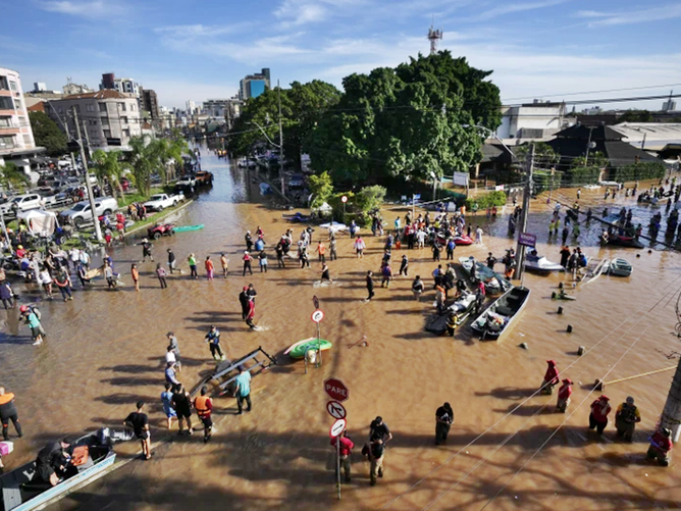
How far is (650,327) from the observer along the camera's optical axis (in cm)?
1625

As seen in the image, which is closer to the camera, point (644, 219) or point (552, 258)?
point (552, 258)

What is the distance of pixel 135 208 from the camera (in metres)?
33.5

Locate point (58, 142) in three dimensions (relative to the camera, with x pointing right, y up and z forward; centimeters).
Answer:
(-4785, 1923, 6880)

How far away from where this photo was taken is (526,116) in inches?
2779

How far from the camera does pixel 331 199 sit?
3154 centimetres

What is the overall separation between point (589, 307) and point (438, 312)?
6.85m

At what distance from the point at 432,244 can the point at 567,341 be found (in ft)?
34.0

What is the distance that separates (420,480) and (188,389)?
288 inches

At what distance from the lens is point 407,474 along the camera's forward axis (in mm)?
9409

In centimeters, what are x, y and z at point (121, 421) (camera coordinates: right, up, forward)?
(-595, -452, 1106)

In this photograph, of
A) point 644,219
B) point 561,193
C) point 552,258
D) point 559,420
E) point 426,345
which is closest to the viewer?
point 559,420

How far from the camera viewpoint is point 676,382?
9.51m

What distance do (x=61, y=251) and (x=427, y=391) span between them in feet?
71.1

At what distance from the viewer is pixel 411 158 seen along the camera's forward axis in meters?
35.7

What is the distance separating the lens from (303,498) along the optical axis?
28.9 feet

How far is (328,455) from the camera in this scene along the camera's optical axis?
32.4 ft

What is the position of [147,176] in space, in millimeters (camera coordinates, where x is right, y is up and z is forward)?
(-19880, 8090, 41890)

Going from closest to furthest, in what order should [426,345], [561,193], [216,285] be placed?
[426,345], [216,285], [561,193]

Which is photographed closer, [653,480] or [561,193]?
[653,480]

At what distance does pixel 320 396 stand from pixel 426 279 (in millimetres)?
10457

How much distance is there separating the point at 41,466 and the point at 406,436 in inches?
322

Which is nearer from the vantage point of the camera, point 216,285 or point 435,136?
point 216,285
